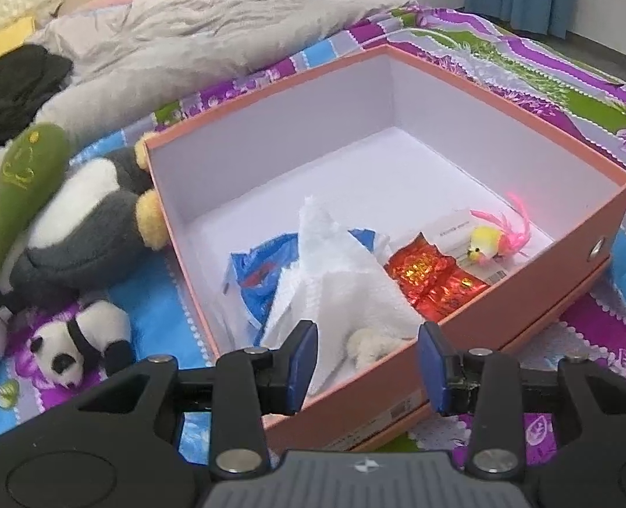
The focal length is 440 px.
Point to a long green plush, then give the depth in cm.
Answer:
(3,238), 38.5 cm

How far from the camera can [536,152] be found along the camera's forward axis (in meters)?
0.344

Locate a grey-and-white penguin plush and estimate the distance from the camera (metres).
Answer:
(79, 220), 0.394 metres

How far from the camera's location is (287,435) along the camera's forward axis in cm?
21.0

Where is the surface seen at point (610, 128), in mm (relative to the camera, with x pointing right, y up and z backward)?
(404, 172, -479)

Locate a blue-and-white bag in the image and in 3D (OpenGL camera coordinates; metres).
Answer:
(253, 272), at (-0.047, -0.015, -0.345)

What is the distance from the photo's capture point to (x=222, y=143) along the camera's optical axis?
18.36 inches

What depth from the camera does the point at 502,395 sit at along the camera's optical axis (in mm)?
79

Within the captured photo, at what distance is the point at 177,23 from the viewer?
2.847ft

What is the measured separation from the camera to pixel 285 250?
0.360 metres

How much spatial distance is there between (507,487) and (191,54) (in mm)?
747

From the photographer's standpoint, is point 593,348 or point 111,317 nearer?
point 593,348

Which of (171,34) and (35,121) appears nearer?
(35,121)

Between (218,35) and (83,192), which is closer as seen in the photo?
(83,192)

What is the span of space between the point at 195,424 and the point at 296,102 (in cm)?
35.4

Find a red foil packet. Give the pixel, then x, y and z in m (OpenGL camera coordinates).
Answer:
[428,278], at (0.092, -0.020, -0.340)

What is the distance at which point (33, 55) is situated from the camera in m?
0.792

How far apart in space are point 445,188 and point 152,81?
1.601 ft

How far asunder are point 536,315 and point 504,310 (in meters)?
0.062

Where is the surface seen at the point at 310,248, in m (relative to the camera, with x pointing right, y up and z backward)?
(-0.002, 0.004, -0.322)

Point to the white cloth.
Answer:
(335, 272)

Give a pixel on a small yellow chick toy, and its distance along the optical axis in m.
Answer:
[486, 246], 0.348 m

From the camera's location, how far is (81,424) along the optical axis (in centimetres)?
6.8
